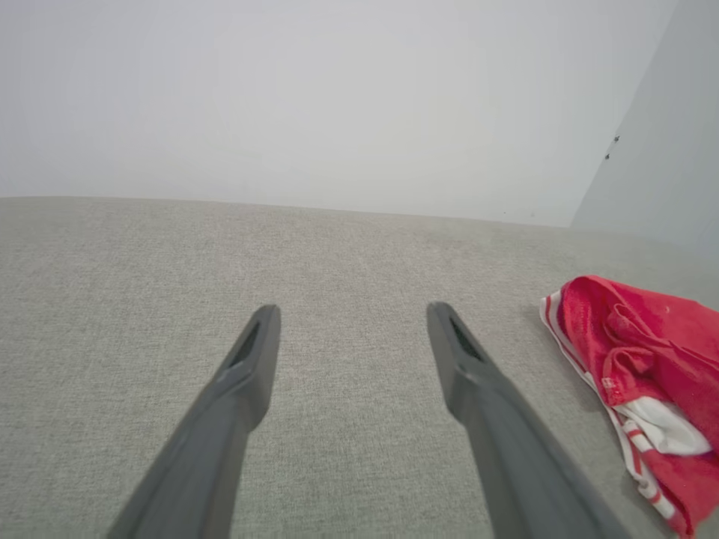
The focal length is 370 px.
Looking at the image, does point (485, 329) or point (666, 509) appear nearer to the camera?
point (666, 509)

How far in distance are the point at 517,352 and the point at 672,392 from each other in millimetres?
97

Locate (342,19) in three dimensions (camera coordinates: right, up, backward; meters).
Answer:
(-0.023, 0.345, -0.496)

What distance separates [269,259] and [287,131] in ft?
1.006

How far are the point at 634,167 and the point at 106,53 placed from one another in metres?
0.981

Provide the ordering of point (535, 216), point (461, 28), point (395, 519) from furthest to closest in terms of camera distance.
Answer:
point (535, 216), point (461, 28), point (395, 519)

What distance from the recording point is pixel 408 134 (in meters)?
0.620

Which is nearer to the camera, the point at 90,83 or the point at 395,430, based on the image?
the point at 395,430

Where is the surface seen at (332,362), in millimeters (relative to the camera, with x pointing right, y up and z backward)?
(-18, -62, -253)

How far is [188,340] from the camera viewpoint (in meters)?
0.253

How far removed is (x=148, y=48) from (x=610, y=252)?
0.664m

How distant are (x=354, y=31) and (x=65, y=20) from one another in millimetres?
369

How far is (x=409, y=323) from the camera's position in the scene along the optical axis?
29.6 centimetres

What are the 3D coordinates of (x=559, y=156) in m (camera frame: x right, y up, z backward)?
(0.392, 0.222, -0.720)

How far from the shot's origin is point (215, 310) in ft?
0.916

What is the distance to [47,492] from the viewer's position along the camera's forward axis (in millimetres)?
170

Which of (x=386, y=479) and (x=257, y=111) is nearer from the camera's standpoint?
(x=386, y=479)

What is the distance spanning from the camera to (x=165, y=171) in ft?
1.831

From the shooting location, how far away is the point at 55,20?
429mm

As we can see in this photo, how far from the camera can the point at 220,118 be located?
21.18 inches

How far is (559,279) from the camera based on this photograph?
39.1 centimetres

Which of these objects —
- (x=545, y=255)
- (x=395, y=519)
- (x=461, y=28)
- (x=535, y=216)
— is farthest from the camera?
(x=535, y=216)

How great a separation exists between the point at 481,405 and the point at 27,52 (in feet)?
2.138
